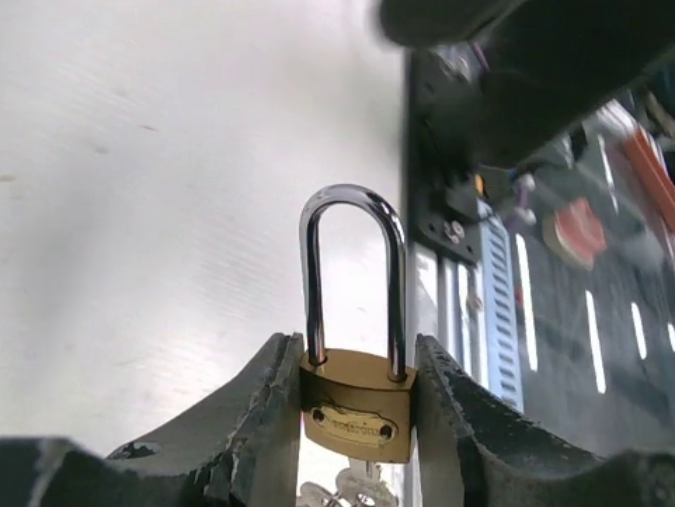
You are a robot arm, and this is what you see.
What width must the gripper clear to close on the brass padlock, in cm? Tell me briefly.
2.2 cm
